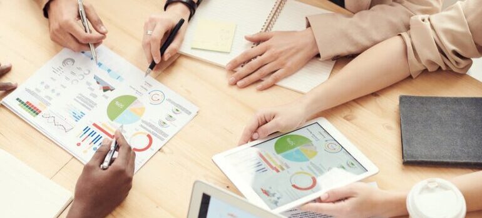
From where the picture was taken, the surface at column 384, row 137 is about 134cm away.
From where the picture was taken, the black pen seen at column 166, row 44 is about 142cm away.
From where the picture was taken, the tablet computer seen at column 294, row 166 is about 128cm away.
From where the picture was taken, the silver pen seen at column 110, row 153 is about 129cm away.
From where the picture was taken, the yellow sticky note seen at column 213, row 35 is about 146cm away.
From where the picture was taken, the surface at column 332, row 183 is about 126cm away.
